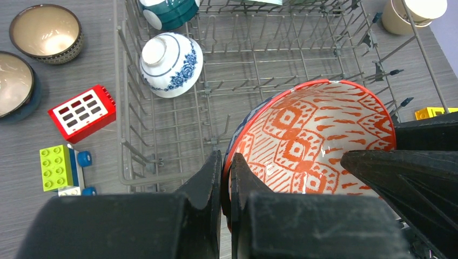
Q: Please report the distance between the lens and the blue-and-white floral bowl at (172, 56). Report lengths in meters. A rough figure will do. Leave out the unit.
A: 0.37
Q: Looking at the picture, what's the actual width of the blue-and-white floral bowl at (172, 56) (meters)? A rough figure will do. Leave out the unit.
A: 0.10
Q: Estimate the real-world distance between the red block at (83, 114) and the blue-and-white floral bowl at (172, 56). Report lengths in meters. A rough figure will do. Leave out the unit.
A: 0.19
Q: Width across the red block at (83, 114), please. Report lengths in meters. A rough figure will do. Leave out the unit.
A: 0.07
